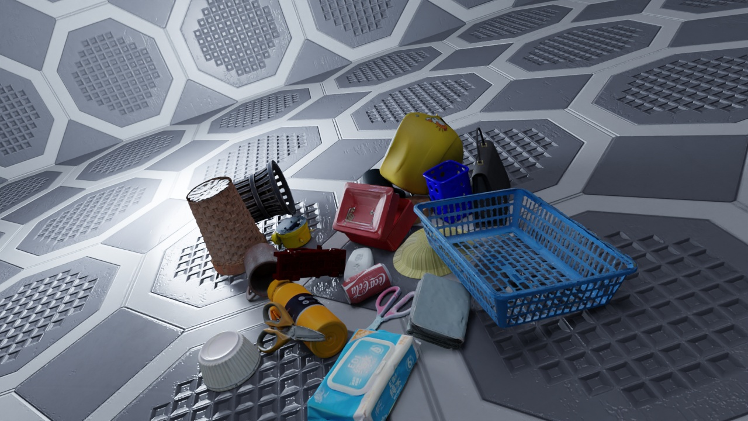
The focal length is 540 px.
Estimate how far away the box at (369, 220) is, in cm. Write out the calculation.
Edge pixels: (341, 200), (413, 224)
Physical span ~ 18.0 cm
Span in the image = sqrt((413 - 341)**2 + (224 - 200)**2) = 76 px
Depth = focal length * physical span / span in the image = 540 * 18.0 / 76 = 127.9 cm
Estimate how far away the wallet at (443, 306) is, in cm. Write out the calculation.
Edge pixels: (448, 278), (433, 343)
Physical span ~ 11.8 cm
Span in the image = sqrt((448 - 433)**2 + (343 - 278)**2) = 67 px
Depth = focal length * physical span / span in the image = 540 * 11.8 / 67 = 95.1 cm
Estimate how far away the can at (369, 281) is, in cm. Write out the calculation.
Edge pixels: (345, 295), (390, 273)
Physical span ~ 10.0 cm
Span in the image = sqrt((390 - 345)**2 + (295 - 273)**2) = 50 px
Depth = focal length * physical span / span in the image = 540 * 10.0 / 50 = 108.0 cm
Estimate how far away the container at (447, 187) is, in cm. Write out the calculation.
Edge pixels: (448, 160), (448, 223)
Physical span ~ 14.7 cm
Span in the image = 223 - 160 = 63 px
Depth = focal length * physical span / span in the image = 540 * 14.7 / 63 = 126.0 cm
